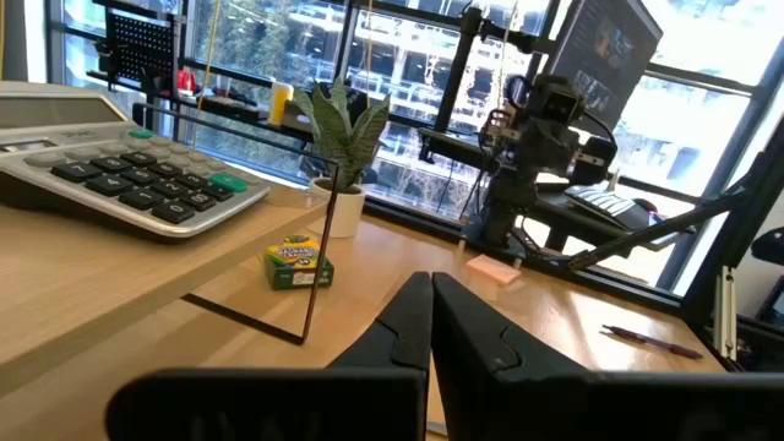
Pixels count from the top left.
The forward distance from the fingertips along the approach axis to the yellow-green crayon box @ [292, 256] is 34 cm.
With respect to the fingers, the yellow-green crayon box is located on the left.
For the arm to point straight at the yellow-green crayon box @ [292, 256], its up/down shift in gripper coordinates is 15 cm down.
